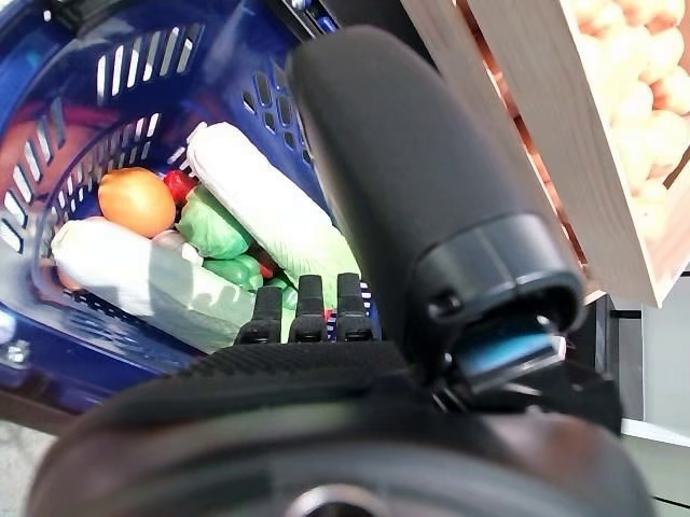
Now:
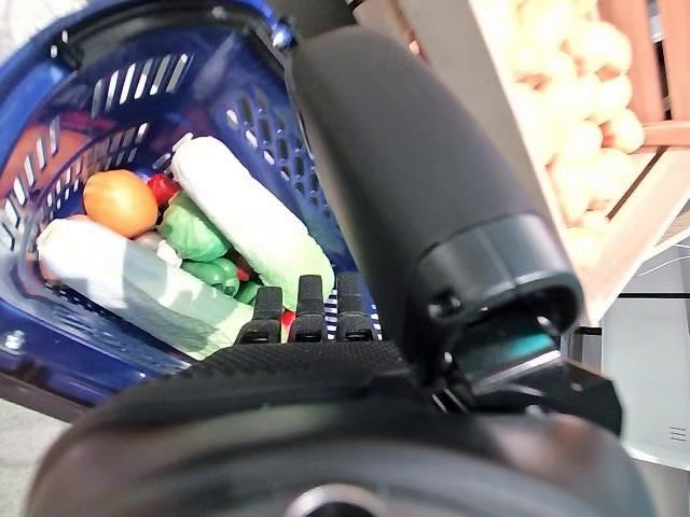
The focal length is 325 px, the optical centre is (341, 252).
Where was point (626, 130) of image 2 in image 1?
[679, 89]
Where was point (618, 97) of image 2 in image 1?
[670, 53]
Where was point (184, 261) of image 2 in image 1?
[206, 259]
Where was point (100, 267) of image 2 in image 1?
[120, 270]
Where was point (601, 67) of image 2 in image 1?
[653, 16]
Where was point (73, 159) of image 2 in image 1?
[83, 154]
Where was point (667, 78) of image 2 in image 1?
out of view
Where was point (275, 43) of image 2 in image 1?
[294, 4]
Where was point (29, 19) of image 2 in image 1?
hidden
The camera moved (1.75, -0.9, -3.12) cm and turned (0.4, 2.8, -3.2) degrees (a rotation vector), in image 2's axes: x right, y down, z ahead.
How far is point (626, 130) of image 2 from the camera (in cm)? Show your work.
Same point in image 1: (679, 89)
Lens distortion: too large to triangulate
Depth ≈ 46.7 cm
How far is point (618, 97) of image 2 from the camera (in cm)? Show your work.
Same point in image 1: (670, 53)
Lens distortion: too large to triangulate
Depth ≈ 43.2 cm
